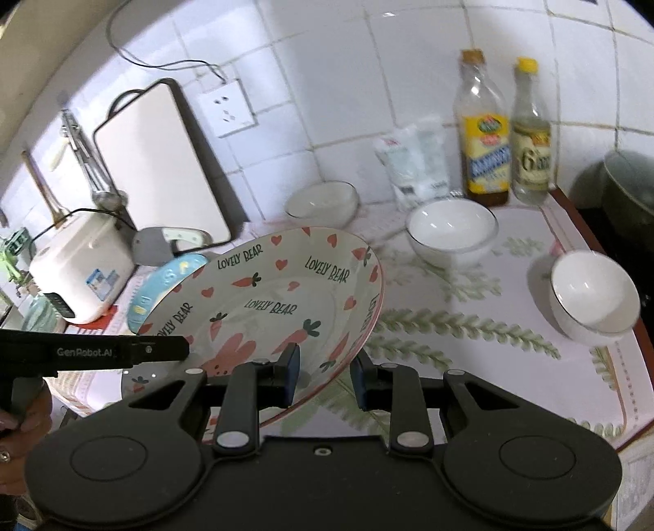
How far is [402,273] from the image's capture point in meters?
0.398

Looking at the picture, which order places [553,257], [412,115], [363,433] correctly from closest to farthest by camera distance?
[363,433], [553,257], [412,115]

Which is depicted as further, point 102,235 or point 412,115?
point 102,235

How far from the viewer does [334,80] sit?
0.402m

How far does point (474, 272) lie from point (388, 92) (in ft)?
1.000

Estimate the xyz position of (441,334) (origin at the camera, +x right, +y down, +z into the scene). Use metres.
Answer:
(0.131, 0.055, 0.311)

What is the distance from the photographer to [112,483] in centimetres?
3.6

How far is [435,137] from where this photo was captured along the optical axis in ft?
1.369

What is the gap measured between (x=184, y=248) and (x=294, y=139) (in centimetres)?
34.8

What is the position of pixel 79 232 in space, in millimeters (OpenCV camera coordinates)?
(-537, -117, 511)

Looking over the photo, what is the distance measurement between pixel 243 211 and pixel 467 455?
632 millimetres

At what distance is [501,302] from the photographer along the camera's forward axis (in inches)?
12.32

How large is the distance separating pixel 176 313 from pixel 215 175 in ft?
1.391

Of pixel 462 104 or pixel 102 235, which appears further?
pixel 102 235

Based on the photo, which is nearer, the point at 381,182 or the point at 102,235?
the point at 381,182

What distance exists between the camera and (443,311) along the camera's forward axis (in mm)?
332

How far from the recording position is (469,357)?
280mm

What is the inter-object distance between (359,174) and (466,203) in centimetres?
21.1

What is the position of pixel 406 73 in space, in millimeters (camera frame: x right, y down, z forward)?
(131, -324, 371)

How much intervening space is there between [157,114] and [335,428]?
0.590 metres

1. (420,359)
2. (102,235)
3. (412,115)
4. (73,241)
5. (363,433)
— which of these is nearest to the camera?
(363,433)

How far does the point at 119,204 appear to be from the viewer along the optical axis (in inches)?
23.17

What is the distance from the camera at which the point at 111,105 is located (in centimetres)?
44.8
